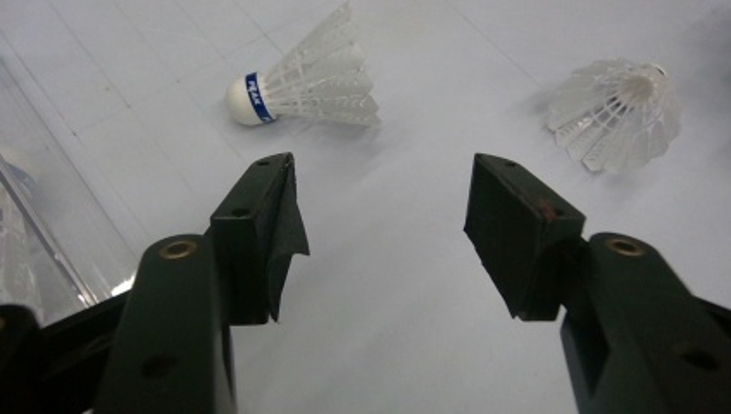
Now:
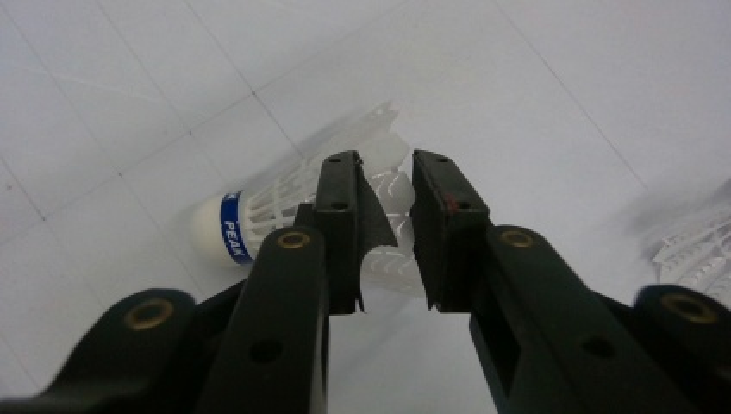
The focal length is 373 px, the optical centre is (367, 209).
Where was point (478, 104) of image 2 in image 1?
[417, 39]
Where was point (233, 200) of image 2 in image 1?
[253, 75]
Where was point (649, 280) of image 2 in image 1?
[549, 143]
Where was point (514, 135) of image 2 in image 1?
[443, 57]
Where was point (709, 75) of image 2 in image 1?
[579, 21]
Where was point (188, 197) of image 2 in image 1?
[223, 94]
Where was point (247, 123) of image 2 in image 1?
[261, 52]
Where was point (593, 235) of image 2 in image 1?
[505, 115]
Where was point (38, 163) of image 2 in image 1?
[126, 75]
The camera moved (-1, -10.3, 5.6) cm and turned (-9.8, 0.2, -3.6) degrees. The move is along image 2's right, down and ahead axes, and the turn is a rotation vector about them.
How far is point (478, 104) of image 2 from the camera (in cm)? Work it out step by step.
Match in image 1: (417, 39)
Lens distortion: small
Without the rotation = (417, 39) rotated by (9.8, -0.2, 3.6) degrees = (434, -41)
Parallax in y = -41 − 104 = -145 px
Pixels from centre = -41 − 209 = -250 px
Depth = (focal length × move down − pixels from centre × move ahead) / parallax = (373 × (-10.3) − (-250) × 5.6) / (-145) = (-3841.9 − (-1400)) / (-145) = -2441.9 / (-145) = 16.8 cm
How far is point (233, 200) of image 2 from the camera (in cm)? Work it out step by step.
Match in image 1: (253, 75)
Lens distortion: small
Without the rotation = (253, 75) rotated by (9.8, -0.2, 3.6) degrees = (253, -11)
Parallax in y = -11 − 200 = -211 px
Pixels from centre = -11 − 209 = -220 px
Depth = (focal length × move down − pixels from centre × move ahead) / parallax = (373 × (-10.3) − (-220) × 5.6) / (-211) = (-3841.9 − (-1232)) / (-211) = -2609.9 / (-211) = 12.4 cm
